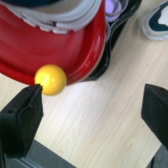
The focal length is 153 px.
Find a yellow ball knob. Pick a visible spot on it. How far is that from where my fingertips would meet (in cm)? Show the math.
Where the fingertips would meet: at (90, 94), depth ≈ 11.4 cm
Yellow ball knob: at (50, 80), depth ≈ 14.4 cm
Ahead = object depth - fingertip depth = 14.4 - 11.4 = 3.0 cm
Right of the fingertips ≈ -3.5 cm
Down from the fingertips ≈ -1.1 cm
Total distance = √(ahead² + right² + down²) = √(3.0² + (-3.5)² + (-1.1)²) = 4.7 cm
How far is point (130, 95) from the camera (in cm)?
46.0
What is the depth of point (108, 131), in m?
0.481
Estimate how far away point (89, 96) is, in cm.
48.8
